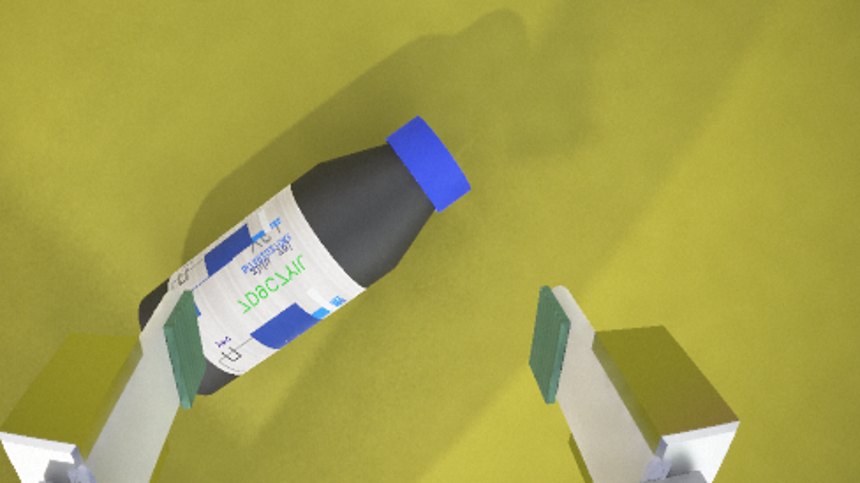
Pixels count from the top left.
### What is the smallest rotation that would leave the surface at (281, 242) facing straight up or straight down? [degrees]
30 deg

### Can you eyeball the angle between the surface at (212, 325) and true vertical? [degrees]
82 deg

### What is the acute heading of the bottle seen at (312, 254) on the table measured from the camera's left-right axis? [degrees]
35 deg

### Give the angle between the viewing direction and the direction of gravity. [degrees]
17 deg

